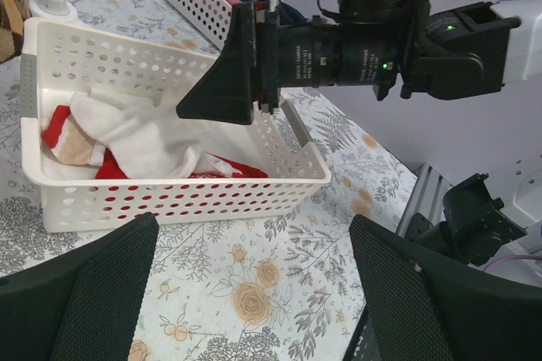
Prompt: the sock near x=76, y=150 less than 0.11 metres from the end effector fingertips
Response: no

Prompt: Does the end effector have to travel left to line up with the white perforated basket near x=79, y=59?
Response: yes

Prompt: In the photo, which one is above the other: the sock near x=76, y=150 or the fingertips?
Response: In the photo, the sock near x=76, y=150 is above the fingertips.

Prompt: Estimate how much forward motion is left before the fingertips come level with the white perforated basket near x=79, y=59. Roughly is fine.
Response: Along where the gripper points, the separation between its tips and the white perforated basket near x=79, y=59 is 0.26 metres.

